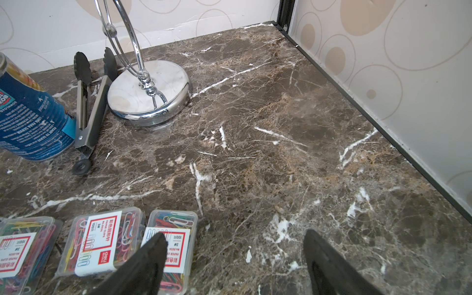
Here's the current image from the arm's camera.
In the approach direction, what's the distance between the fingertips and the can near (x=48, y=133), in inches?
5.7 inches
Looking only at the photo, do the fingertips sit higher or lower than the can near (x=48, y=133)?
Lower
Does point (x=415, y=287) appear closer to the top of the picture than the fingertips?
No
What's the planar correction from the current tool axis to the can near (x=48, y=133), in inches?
Left 10.2 inches; up 0.1 inches
